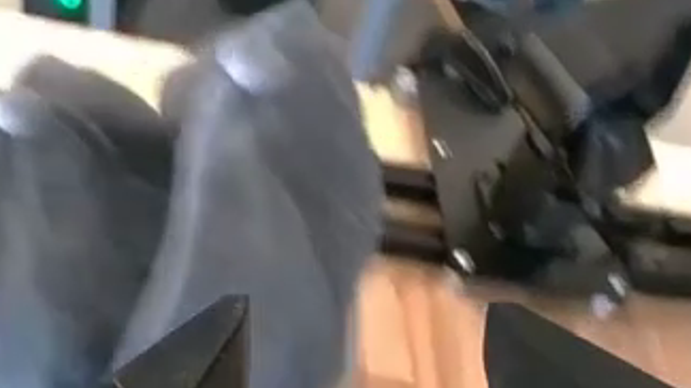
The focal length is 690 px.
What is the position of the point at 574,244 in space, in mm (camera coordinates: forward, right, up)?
(462, 152, -34)

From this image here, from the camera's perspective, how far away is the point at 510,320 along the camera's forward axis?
0.097 metres

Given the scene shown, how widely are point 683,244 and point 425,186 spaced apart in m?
0.197

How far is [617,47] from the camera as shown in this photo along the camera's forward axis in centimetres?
36.6

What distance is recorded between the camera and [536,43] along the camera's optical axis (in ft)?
1.308

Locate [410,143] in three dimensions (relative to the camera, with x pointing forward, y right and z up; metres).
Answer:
(0.532, 0.049, 0.038)

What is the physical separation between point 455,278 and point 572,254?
8.4 cm

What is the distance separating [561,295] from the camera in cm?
45.0

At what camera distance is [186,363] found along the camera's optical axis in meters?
0.079

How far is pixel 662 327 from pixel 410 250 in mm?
180

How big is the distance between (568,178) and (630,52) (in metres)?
0.086

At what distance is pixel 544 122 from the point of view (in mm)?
409

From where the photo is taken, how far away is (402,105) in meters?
0.566

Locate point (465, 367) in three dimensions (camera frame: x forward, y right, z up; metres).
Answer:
(0.401, 0.070, -0.101)

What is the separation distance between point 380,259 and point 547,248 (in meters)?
0.111

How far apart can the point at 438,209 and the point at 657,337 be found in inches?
6.57

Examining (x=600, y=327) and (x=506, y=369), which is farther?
(x=600, y=327)

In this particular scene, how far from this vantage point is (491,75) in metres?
0.563

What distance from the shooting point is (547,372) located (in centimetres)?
8.4
